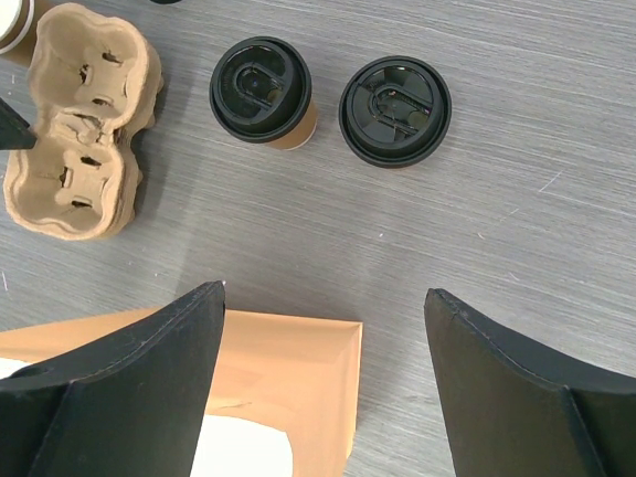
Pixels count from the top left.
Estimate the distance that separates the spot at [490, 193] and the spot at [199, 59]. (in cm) 34.3 centimeters.
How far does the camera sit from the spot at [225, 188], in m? 0.469 meters.
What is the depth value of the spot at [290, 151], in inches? 17.9 inches.
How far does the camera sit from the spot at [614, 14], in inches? 15.5 inches.
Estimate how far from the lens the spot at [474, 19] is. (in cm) 42.2 centimeters.
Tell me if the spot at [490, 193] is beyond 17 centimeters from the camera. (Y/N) Y.
